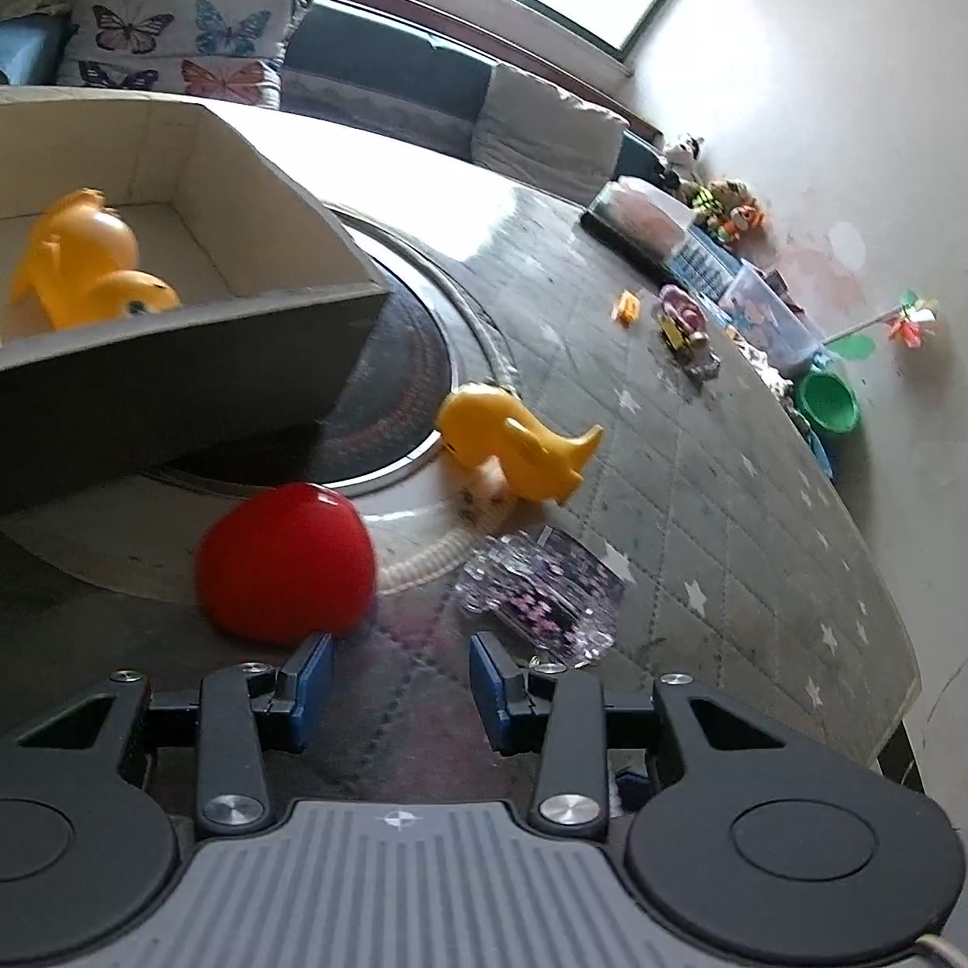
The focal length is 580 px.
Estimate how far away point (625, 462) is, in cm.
33.0
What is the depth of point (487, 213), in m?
0.495
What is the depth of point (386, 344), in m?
0.305
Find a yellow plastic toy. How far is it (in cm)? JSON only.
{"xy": [515, 445], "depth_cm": 24.3}
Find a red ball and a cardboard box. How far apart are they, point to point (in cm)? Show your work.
Red ball: at (286, 561), depth ≈ 16.8 cm
Cardboard box: at (213, 324), depth ≈ 15.0 cm
Gap in the image plane ≈ 7.0 cm
Depth gap = 16.8 − 15.0 = 1.8 cm
Total distance = √(gap in the image plane² + depth gap²) = √(7.0² + 1.8²) = 7.2 cm
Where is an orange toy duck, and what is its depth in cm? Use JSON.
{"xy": [88, 270], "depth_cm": 16.8}
